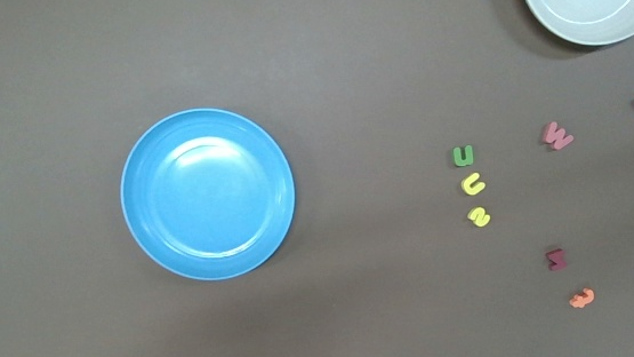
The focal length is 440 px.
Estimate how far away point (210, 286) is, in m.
0.55
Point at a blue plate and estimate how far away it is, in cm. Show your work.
Pixel: (207, 191)
Opposite edges: (121, 194), (294, 194)
Span in pixels = 294 - 121 = 173 px
True span ≈ 19.6 cm
Depth = focal length * true span / span in pixels = 440 * 19.6 / 173 = 49.8 cm
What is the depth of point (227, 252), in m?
0.54
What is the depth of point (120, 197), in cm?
52.3
